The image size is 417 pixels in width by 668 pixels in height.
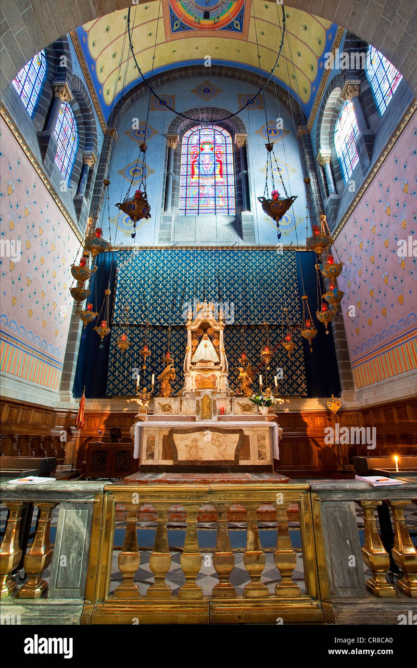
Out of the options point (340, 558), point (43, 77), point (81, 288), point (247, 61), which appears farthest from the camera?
point (247, 61)

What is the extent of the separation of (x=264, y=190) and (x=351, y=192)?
3572mm

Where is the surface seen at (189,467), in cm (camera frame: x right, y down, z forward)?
(-36, 260, 652)

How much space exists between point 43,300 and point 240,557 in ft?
25.2

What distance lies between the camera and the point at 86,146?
12062 mm

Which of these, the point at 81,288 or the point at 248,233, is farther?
the point at 248,233

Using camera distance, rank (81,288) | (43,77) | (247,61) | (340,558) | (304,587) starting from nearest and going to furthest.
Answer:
(340,558) → (304,587) → (81,288) → (43,77) → (247,61)

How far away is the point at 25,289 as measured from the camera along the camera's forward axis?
7.79 m

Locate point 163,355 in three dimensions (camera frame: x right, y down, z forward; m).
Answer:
(-1.40, 0.68, 10.45)

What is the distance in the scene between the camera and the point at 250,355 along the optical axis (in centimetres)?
1048

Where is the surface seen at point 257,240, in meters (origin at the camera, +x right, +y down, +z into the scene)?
(1.74, -3.34, 11.90)

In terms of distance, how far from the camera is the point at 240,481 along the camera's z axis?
90.9 inches

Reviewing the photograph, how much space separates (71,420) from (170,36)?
1537cm

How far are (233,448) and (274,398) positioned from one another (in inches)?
129

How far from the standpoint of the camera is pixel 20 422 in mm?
7324

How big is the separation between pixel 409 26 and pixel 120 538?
23.1 ft

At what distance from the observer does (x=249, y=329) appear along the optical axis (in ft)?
35.3

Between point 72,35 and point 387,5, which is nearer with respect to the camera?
point 387,5

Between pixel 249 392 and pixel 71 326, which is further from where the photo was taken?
pixel 71 326

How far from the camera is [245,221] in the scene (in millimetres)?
12117

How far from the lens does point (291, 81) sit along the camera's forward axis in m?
13.7

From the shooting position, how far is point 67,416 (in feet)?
30.9

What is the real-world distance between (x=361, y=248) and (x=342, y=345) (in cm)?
294
